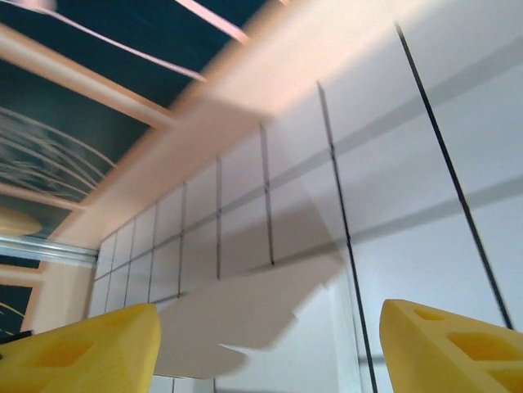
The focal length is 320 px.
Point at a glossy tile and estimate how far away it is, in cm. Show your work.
Position in the image: (243, 225)
Edge pixels: (241, 206), (245, 270)
Apparent size = sqrt((245 - 241)**2 + (270 - 206)**2) = 64 px
True size ~ 8.6 cm
Distance from the camera = focal length * true size / apparent size = 320 * 8.6 / 64 = 43.0 cm
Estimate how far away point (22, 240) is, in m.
0.77
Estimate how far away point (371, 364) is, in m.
0.25
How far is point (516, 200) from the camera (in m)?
0.22
